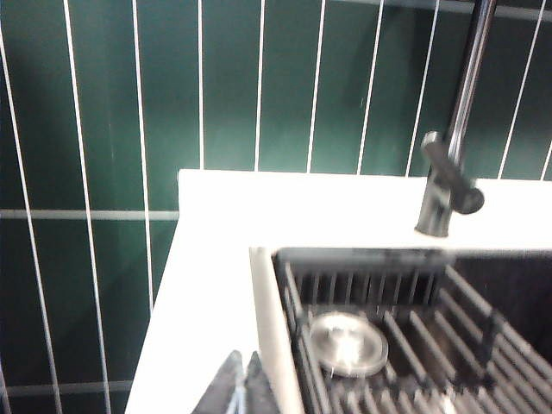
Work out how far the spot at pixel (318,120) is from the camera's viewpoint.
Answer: The spot at pixel (318,120) sits about 21.9 inches away.
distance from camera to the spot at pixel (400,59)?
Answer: About 21.4 inches.
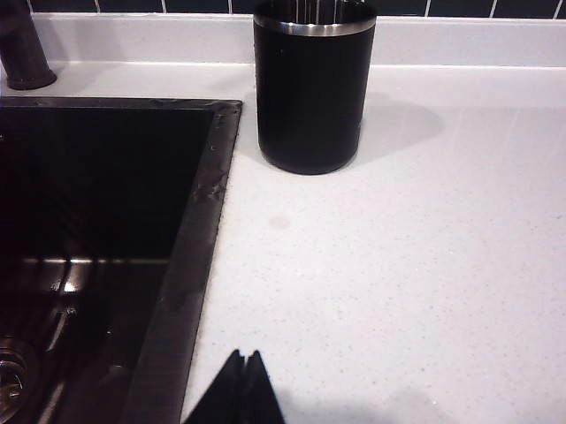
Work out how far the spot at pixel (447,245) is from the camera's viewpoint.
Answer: The spot at pixel (447,245) sits about 10.1 inches away.
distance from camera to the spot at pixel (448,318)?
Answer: About 8.4 inches.
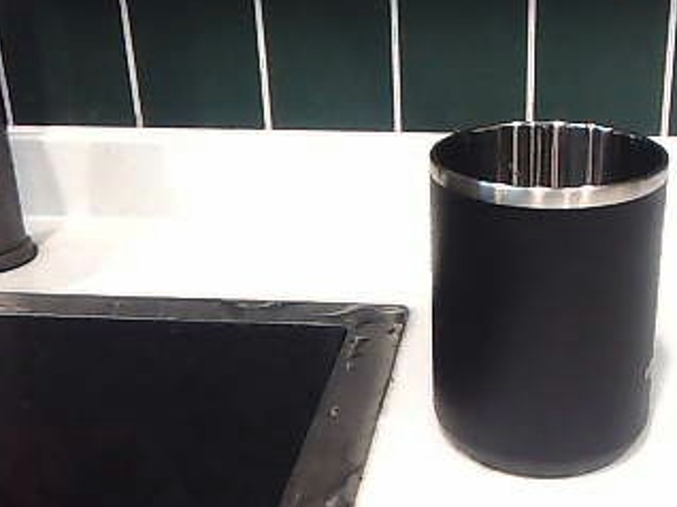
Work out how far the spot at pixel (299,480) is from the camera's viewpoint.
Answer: The spot at pixel (299,480) sits about 13.6 inches away.
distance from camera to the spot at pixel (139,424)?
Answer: About 19.2 inches.
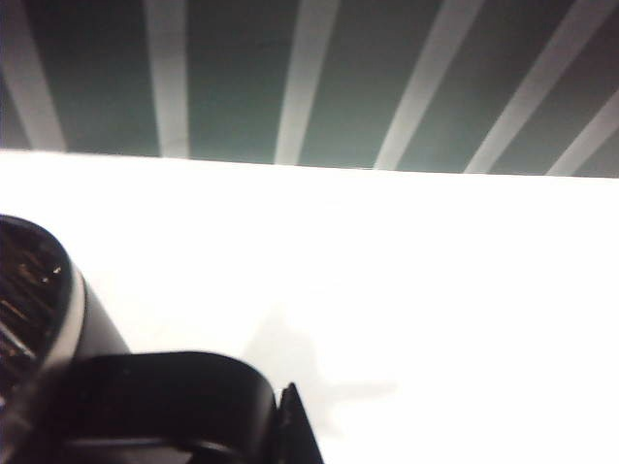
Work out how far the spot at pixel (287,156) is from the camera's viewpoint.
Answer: The spot at pixel (287,156) sits about 12.5 inches away.
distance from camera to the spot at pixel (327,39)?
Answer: About 9.7 inches.
